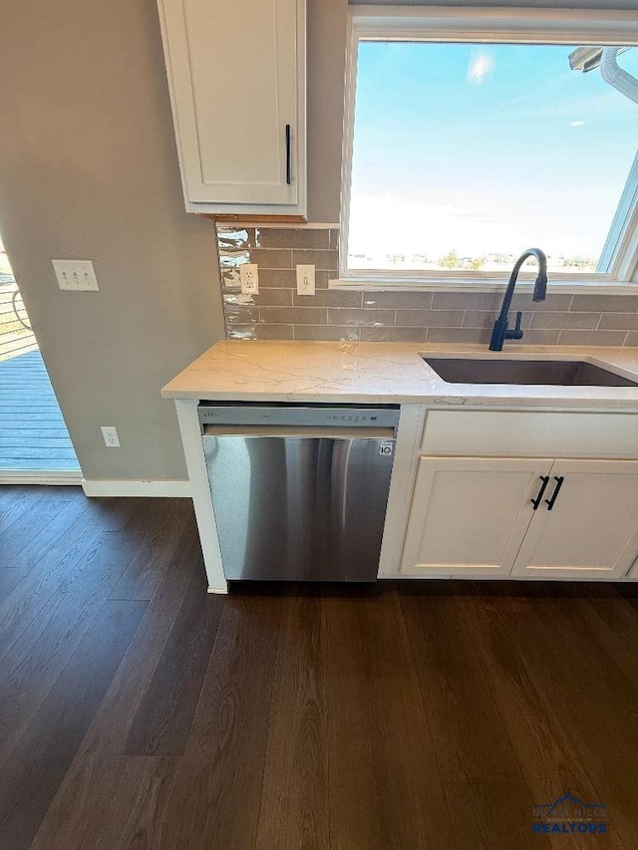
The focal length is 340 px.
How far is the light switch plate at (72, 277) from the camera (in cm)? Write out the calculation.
Endpoints: (54, 275), (96, 275)
Physical size ~ 18.8 cm
Size in pixels = 96 - 54 = 42 px
Distance = focal length * physical size / size in pixels = 340 * 18.8 / 42 = 152.2 cm
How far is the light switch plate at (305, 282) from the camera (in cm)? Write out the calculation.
Endpoints: (305, 264), (306, 296)
Physical size ~ 14.5 cm
Size in pixels = sqrt((306 - 305)**2 + (296 - 264)**2) = 32 px
Distance = focal length * physical size / size in pixels = 340 * 14.5 / 32 = 154.1 cm
